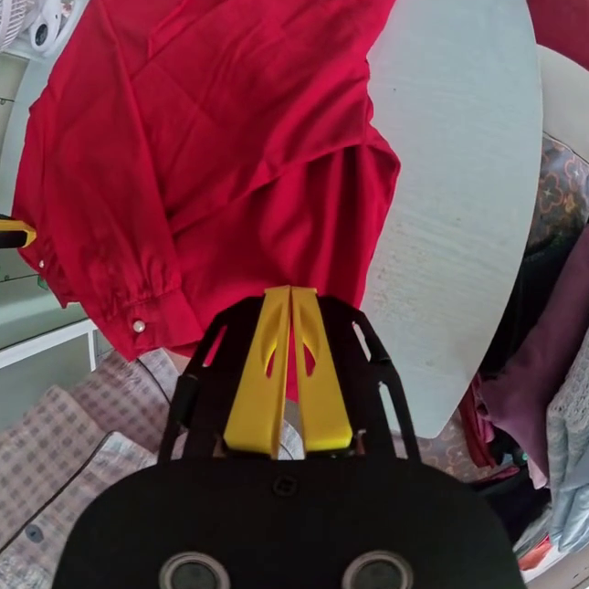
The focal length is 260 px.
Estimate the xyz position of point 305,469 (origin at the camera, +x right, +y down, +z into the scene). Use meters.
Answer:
(0.003, 0.038, 0.049)

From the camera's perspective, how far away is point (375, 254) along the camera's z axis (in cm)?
18.8

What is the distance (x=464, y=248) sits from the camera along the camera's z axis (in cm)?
17.2

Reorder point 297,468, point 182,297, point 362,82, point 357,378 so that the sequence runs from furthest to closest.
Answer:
point 182,297 > point 362,82 > point 357,378 > point 297,468

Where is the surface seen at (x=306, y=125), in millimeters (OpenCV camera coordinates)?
(8, -113, 151)

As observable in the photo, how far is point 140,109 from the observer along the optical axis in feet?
0.603

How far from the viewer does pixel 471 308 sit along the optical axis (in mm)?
181

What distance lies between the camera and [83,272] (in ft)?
0.757

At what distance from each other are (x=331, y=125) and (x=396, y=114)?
2.38 inches

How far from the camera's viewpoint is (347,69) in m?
0.139

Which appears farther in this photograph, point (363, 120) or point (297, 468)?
point (363, 120)

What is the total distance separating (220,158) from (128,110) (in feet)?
0.433

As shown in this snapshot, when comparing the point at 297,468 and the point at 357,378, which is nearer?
the point at 297,468

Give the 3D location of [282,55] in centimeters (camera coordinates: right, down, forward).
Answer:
(-0.8, -18.5, 14.7)

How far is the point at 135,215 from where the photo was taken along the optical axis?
0.662ft

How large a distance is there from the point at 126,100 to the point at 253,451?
309mm

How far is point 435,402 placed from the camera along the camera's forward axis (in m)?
0.205

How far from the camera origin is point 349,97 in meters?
0.141

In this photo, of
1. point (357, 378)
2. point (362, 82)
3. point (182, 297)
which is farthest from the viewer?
point (182, 297)

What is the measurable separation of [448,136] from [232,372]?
213 millimetres

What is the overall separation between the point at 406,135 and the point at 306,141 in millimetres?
79

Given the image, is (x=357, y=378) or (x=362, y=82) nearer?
(x=357, y=378)

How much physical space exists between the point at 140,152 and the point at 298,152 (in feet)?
0.509
